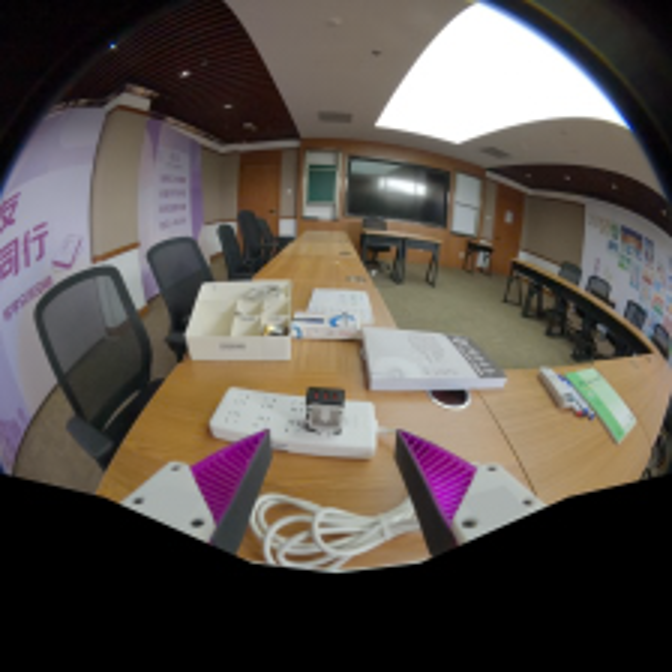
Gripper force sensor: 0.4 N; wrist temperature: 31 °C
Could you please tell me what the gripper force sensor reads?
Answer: 0.4 N
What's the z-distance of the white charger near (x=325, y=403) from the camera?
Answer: 29 centimetres
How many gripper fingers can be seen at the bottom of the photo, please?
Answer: Two gripper fingers.
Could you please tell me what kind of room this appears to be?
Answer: It appears to be a meeting room or classroom.
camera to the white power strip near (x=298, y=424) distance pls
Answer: 33 centimetres
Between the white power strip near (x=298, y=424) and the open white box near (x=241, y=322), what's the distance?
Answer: 27 centimetres
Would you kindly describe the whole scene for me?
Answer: A gripper is reaching over a wooden table that holds a white power strip with a coiled cable, an open white box, a thick book and a green booklet. Black chairs stand along the left side, and more tables and chairs are on the right. A large dark screen hangs on the far wall, and a bright panel lights the ceiling.
